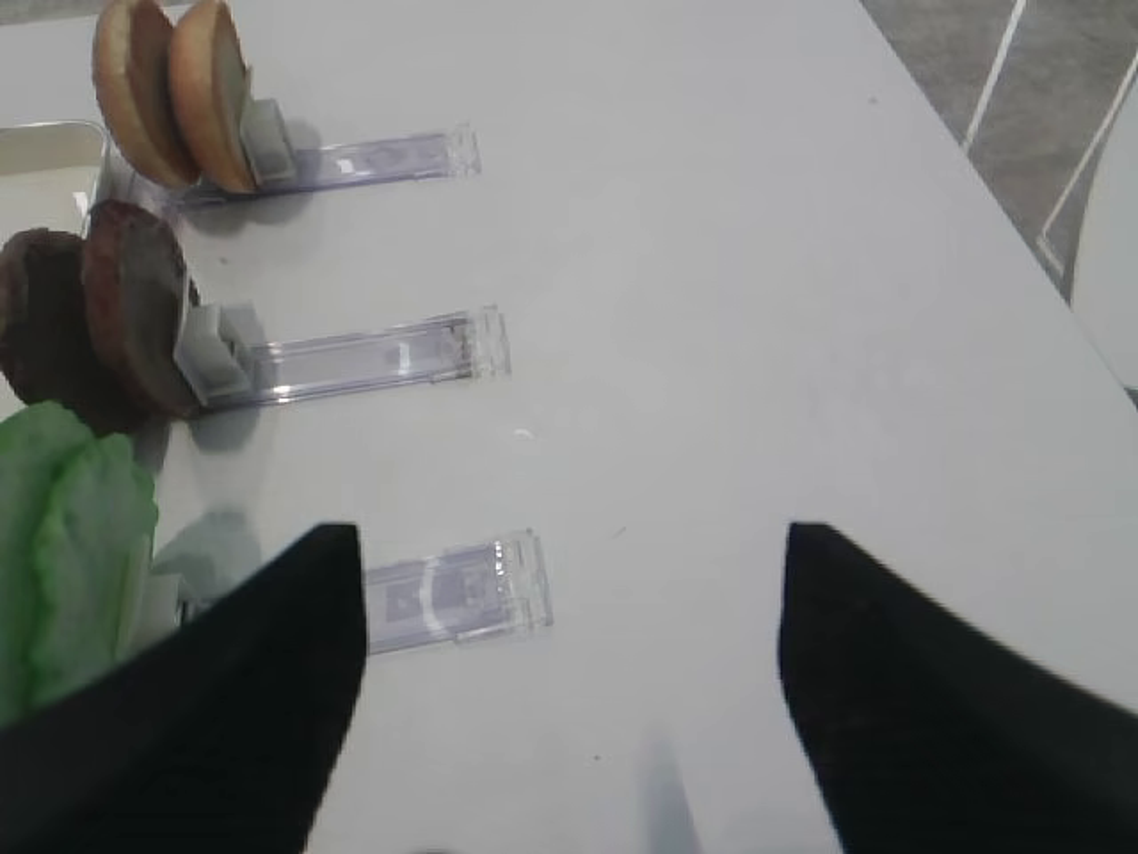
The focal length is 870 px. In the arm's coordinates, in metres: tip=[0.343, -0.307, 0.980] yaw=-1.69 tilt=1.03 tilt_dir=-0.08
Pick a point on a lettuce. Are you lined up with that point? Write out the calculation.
Lettuce: at (72, 554)
Where the gripper would land if lowered straight down: (602, 845)
Gap right in the image ≈ -0.133 m
Gap up in the image ≈ 0.051 m
Image right, in the arm's axes = (cos(yaw), sin(yaw)) = (cos(-1.69), sin(-1.69)) = (-0.119, -0.993)
Image up, in the arm's axes = (-sin(yaw), cos(yaw)) = (0.993, -0.119)
Move = gap right × image right + gap up × image up = -0.133 × (-0.119, -0.993) + 0.051 × (0.993, -0.119) = (0.066, 0.126) m
New position = tip + move = (0.343, -0.307) + (0.066, 0.126) = (0.409, -0.181) m
Length of the move = √(0.066² + 0.126²) = 0.142 m
Lined up (within 0.02 m)? 0.142 ≥ 0.02, so no
